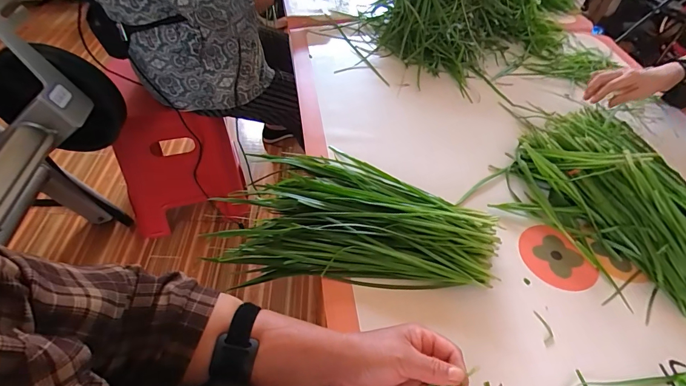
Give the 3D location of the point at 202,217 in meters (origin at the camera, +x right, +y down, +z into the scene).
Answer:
(-0.483, 0.084, 1.263)

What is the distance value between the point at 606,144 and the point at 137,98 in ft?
3.369

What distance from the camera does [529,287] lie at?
1.445ft

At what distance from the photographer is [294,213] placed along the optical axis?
1.521 feet

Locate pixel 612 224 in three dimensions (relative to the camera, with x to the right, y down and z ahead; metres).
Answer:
(0.349, 0.041, 0.476)

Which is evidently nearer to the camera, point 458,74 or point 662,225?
point 662,225

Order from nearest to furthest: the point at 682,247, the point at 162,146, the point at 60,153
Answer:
the point at 682,247 < the point at 162,146 < the point at 60,153

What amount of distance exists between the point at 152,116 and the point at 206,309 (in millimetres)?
790

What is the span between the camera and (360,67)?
706 millimetres

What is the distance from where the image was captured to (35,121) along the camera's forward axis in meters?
0.668

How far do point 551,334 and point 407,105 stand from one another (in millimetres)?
407

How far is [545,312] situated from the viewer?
1.379 feet

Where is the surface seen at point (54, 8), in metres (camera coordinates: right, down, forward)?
(-1.472, -0.941, 1.872)

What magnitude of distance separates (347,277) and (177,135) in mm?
779

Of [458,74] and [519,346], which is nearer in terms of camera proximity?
[519,346]

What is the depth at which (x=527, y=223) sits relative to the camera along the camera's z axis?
1.640 feet

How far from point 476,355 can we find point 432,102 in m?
0.423

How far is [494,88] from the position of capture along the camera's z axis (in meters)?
0.697

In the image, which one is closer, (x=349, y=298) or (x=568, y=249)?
(x=349, y=298)

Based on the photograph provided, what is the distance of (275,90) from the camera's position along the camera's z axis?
99.3 centimetres

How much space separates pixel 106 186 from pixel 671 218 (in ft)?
5.061

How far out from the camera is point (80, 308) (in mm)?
251

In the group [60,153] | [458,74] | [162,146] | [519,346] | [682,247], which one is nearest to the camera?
[519,346]
